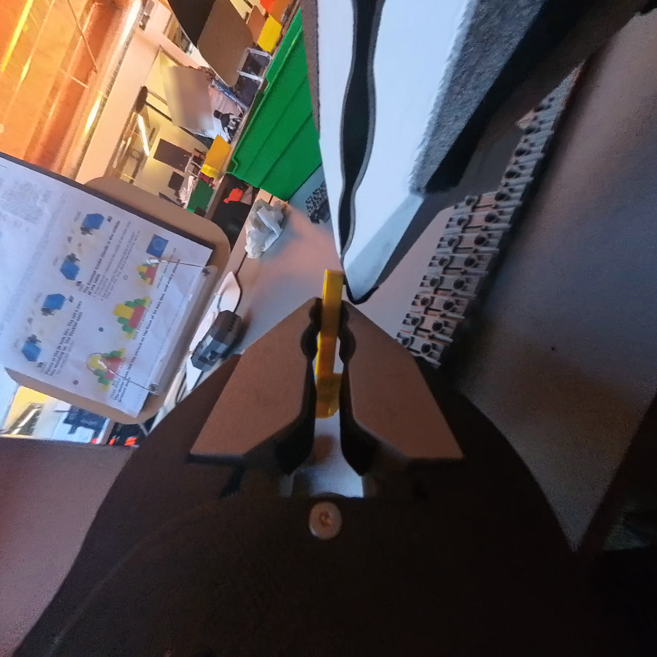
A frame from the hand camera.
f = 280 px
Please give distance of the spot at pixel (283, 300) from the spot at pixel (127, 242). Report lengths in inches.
About 11.1in, straight-line.

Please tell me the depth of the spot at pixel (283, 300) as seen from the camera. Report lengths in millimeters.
About 333mm.

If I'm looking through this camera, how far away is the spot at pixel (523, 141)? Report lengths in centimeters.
Approximately 14.0cm.

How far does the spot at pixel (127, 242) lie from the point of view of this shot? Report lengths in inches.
I'd say 16.5in.

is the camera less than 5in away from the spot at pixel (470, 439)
yes

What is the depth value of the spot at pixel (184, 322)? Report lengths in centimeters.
41.2cm.

